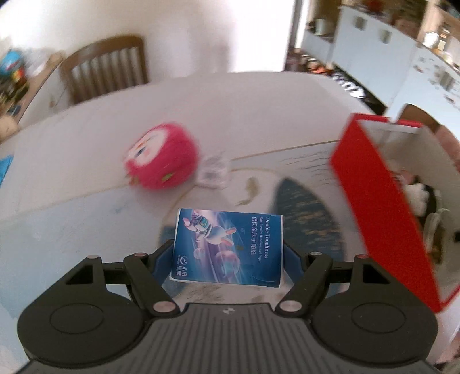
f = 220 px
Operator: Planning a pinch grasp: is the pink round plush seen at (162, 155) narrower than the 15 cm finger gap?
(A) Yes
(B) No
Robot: A
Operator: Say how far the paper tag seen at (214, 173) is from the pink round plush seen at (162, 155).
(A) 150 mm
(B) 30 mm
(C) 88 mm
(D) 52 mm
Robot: C
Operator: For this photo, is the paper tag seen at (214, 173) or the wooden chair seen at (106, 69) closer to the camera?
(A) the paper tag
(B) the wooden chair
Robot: A
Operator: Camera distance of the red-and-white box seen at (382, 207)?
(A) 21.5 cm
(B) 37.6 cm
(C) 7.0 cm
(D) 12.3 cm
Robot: A
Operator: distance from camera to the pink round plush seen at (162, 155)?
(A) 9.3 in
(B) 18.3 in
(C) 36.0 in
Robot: A
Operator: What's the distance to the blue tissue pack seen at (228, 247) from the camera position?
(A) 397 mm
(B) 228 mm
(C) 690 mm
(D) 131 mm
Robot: D
